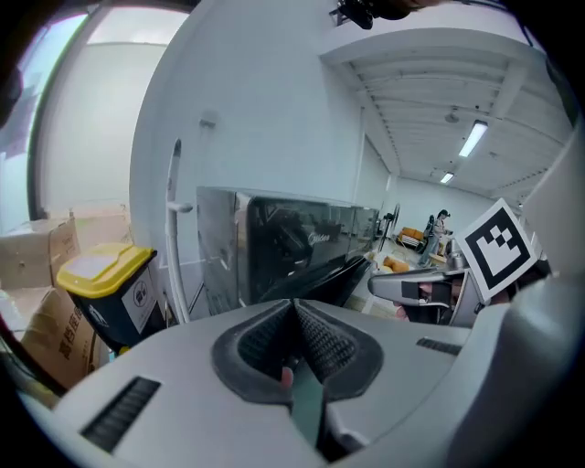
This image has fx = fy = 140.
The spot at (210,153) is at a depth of 26in.
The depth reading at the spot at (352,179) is 76in.
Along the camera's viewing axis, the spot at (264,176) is 38in out.
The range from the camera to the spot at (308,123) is 42in.
